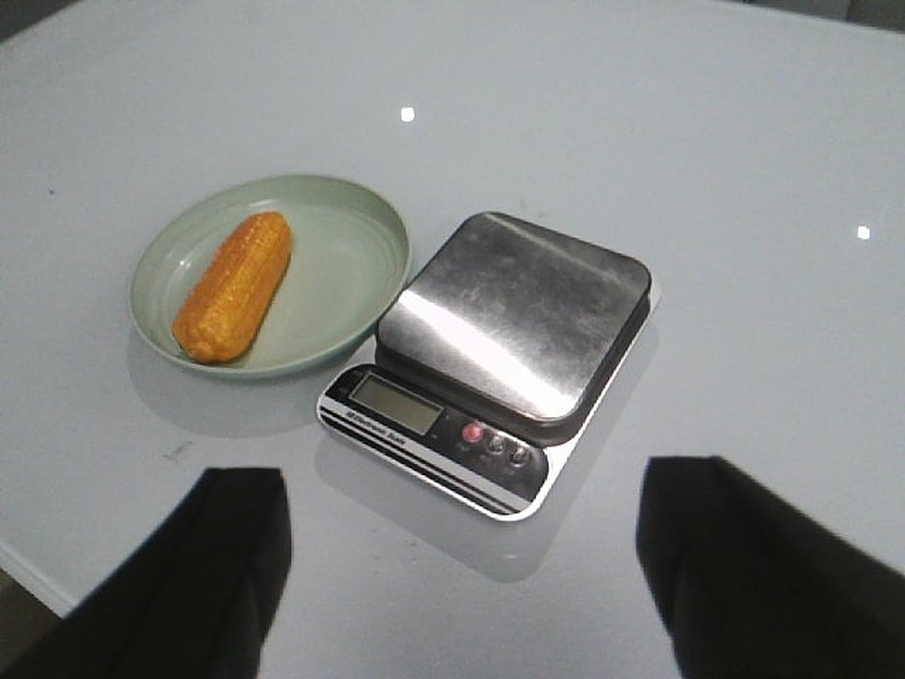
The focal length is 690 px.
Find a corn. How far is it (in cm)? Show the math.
Location: (218, 318)
Opposite edges: (209, 269), (269, 305)
Span in pixels = √((269 − 209)² + (305 − 269)²) = 70 px
True span ≈ 4.6 cm
Distance = focal length × true span / span in pixels = 690 × 4.6 / 70 = 45.3 cm
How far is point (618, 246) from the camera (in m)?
0.520
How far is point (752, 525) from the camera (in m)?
0.092
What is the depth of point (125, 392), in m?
0.460
